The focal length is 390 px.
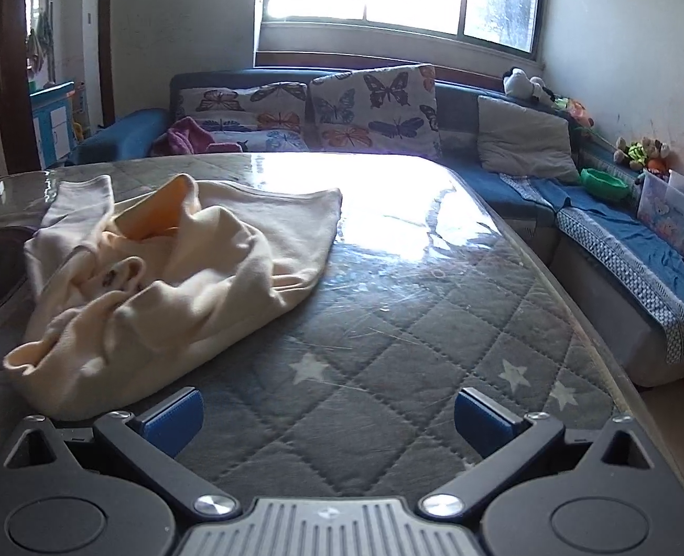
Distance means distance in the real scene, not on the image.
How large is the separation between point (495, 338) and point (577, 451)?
0.631 ft

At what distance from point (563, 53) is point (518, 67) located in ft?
1.260

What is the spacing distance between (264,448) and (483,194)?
1.468 metres

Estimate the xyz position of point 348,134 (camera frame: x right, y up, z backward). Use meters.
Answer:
(0.034, 0.655, -1.700)

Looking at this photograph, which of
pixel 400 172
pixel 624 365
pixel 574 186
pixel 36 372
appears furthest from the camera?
pixel 574 186

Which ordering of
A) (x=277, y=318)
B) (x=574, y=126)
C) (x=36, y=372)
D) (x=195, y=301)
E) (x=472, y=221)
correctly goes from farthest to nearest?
(x=574, y=126) → (x=472, y=221) → (x=277, y=318) → (x=195, y=301) → (x=36, y=372)

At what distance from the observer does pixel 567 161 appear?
1758 millimetres

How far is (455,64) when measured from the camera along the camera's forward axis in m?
2.360

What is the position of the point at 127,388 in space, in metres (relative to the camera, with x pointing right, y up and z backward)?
(-0.109, -0.055, -0.170)

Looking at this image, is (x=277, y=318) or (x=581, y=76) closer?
(x=277, y=318)

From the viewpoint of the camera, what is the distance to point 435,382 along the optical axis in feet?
0.716

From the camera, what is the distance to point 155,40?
1.547 m

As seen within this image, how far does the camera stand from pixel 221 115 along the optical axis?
158.4 cm

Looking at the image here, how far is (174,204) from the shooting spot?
0.278 meters

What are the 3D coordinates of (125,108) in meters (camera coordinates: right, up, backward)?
(-1.138, 0.916, -1.698)

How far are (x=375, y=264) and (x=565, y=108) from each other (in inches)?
91.52

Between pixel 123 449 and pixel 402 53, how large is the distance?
2.755m

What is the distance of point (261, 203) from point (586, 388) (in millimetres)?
336

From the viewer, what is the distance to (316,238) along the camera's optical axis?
0.335 meters

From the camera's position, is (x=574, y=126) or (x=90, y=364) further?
(x=574, y=126)

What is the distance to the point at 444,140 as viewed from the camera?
1862 mm

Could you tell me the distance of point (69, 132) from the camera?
8.830 ft

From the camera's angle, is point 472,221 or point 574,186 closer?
point 472,221
